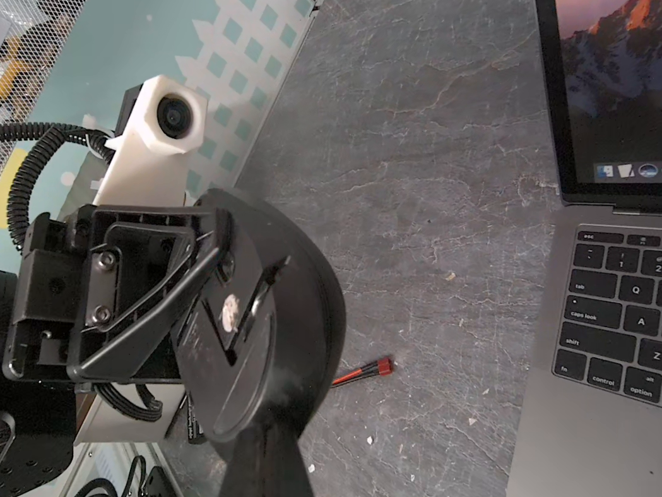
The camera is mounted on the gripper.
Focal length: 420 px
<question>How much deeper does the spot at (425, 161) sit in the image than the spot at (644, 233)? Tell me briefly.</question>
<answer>About 132 millimetres further away.</answer>
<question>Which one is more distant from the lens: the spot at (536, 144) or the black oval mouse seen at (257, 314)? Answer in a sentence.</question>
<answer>The spot at (536, 144) is more distant.</answer>
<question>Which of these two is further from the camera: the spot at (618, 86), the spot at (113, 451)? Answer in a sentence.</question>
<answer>The spot at (113, 451) lies farther out.</answer>
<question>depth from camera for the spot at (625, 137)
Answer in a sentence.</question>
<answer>The camera is 318 millimetres from the spot at (625, 137).</answer>
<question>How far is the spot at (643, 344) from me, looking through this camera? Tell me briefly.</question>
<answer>319 millimetres or so.</answer>
